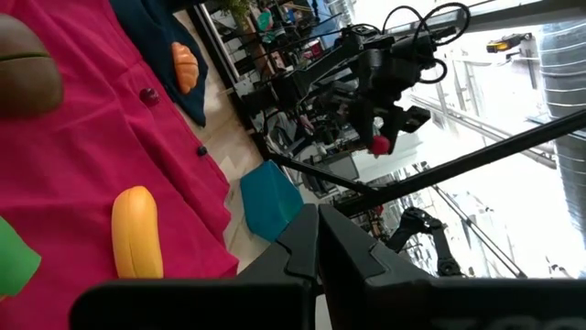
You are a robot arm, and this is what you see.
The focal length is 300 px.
The axial distance from the jaws to the smooth brown egg-shaped toy fruit seen at column 31, row 82 is 9.3cm.
The axial distance from the jaws to the red cloth seen at column 111, row 145 is 16.5cm.
The in-plane displacement between the gripper axis and the smooth brown egg-shaped toy fruit seen at column 31, row 82 amounts to 17.5cm left and 4.2cm up.
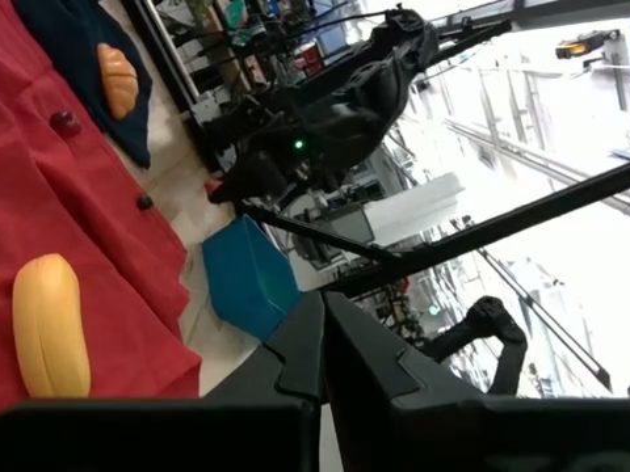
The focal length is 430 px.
The axial distance from the jaws to the red cloth seen at column 5, row 194 is 15.8cm.
